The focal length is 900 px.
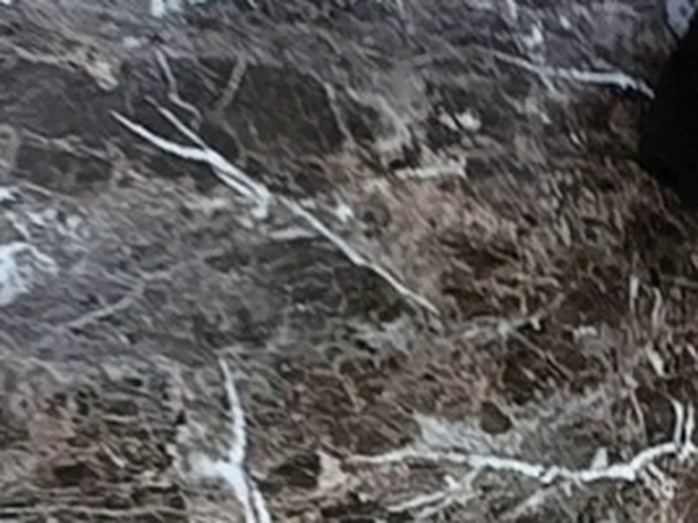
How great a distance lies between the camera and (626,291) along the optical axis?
0.47 m

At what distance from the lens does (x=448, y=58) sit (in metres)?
0.50

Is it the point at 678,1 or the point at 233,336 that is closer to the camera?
the point at 233,336

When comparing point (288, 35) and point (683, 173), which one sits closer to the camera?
point (288, 35)

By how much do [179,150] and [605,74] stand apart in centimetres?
30.4

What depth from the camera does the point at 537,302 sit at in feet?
1.44

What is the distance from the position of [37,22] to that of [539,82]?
0.964 feet

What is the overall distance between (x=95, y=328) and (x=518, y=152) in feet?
0.84

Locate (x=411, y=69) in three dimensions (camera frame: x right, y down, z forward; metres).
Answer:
(0.035, -0.105, 0.485)

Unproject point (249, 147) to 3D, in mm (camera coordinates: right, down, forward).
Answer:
(-46, -53, 412)

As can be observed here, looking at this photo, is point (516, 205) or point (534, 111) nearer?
point (516, 205)

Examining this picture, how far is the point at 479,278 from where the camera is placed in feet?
1.41

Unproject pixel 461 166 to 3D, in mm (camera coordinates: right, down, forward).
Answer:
(59, -50, 464)

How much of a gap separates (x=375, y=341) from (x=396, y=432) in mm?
42

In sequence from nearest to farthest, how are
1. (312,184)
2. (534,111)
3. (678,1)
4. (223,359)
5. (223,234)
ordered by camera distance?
1. (223,359)
2. (223,234)
3. (312,184)
4. (534,111)
5. (678,1)

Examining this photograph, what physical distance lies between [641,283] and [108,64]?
0.30 m

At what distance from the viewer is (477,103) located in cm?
49.2

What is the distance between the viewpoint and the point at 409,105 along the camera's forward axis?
1.538 feet

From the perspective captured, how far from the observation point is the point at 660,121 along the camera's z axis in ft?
1.75

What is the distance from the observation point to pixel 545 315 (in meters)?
0.44

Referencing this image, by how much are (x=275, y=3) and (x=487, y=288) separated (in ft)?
0.62

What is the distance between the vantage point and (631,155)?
1.738 ft

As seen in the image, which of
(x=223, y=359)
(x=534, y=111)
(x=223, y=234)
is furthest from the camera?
(x=534, y=111)
